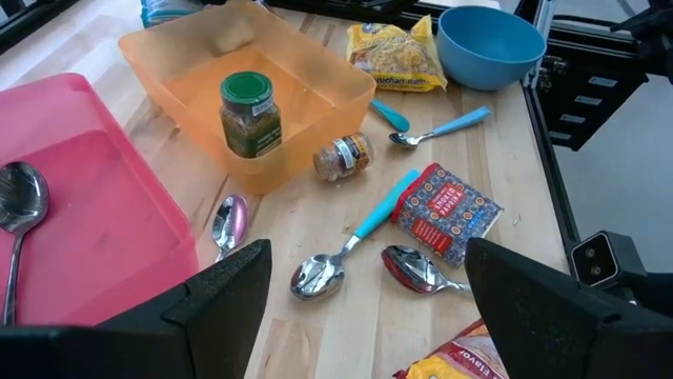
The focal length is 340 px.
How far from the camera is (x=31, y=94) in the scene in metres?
0.33

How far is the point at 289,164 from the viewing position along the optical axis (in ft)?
1.13

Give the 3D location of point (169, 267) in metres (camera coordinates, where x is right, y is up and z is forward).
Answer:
(-0.132, -0.059, 0.263)

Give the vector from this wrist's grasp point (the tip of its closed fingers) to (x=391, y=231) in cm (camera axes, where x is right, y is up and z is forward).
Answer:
(4.3, -2.0, 23.6)

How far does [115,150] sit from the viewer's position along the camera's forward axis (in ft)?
1.22

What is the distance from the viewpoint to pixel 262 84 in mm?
294

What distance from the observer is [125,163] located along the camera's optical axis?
363 millimetres

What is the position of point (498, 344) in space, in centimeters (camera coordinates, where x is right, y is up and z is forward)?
(4.2, -4.0, 9.0)

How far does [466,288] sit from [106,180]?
372 mm

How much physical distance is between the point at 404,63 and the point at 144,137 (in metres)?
0.34

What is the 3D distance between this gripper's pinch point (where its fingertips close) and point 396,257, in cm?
19.9

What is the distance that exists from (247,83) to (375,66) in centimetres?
22.2

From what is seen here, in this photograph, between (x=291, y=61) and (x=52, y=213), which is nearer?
(x=52, y=213)

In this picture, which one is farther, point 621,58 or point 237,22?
point 621,58

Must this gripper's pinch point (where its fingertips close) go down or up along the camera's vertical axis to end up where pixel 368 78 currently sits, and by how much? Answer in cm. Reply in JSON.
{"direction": "up", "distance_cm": 14.7}

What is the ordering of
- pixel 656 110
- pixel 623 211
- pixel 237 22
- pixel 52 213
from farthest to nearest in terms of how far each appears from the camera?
1. pixel 656 110
2. pixel 623 211
3. pixel 237 22
4. pixel 52 213

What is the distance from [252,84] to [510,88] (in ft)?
1.34

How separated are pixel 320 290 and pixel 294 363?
0.193ft

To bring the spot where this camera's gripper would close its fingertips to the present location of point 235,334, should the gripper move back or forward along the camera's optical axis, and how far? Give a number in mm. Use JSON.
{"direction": "back", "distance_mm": 32}

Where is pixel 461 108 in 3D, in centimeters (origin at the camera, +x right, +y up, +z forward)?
(17.0, 11.6, 47.5)

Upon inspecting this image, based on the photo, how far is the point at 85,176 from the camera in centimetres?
34.9

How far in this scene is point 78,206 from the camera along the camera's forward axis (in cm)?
32.8

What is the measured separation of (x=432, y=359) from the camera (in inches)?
9.83

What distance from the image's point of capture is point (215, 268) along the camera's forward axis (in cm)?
8.2

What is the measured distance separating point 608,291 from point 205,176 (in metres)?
0.40

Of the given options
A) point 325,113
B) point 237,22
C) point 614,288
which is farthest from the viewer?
point 237,22
